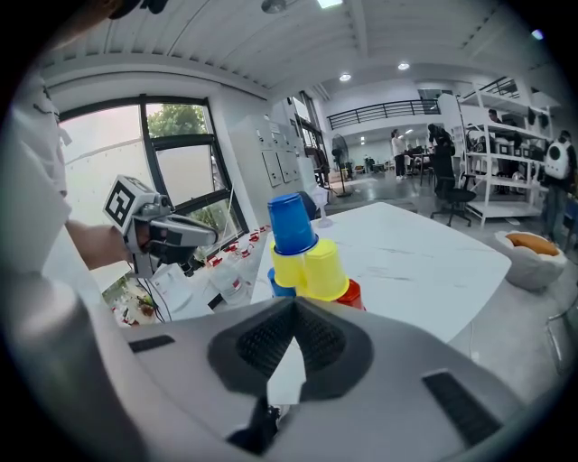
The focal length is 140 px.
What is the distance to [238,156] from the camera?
1575 millimetres

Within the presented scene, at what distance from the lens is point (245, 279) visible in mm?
1239

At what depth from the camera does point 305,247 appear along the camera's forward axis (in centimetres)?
18.1

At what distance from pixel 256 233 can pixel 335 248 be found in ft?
4.97

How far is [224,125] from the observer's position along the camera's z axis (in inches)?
57.11

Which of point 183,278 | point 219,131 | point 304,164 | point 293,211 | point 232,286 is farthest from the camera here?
point 304,164

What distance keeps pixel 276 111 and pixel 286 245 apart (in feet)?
11.27

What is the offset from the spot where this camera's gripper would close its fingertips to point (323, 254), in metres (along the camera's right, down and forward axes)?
(0.046, -0.020, 0.065)

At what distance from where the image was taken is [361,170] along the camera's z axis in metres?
4.95

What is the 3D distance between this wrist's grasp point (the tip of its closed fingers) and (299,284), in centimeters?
9.8

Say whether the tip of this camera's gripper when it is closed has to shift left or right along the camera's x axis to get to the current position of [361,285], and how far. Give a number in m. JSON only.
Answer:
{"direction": "right", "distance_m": 0.165}

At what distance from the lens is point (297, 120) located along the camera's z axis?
3572 mm

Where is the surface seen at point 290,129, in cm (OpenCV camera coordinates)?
(-5.2, -169.1, 199.0)

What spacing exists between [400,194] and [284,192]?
2.44 meters

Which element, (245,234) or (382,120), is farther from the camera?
(382,120)

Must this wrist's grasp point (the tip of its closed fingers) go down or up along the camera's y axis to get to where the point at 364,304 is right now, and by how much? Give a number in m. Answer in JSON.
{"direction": "down", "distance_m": 0.099}

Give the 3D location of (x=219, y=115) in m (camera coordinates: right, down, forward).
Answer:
(-1.006, -1.573, 1.400)

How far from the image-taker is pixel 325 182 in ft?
12.08

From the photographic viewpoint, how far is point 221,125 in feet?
4.82

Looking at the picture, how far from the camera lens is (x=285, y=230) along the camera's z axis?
0.591 feet

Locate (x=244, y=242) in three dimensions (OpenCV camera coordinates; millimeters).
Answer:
(-545, 139, 1457)

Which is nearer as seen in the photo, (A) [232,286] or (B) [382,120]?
(A) [232,286]

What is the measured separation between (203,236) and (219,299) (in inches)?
59.28

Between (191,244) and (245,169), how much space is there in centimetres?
171.3

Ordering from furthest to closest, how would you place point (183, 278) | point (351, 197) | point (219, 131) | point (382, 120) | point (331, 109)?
point (331, 109) > point (382, 120) > point (351, 197) > point (219, 131) > point (183, 278)

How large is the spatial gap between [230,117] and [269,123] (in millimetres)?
573

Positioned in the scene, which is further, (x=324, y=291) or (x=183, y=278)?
(x=183, y=278)
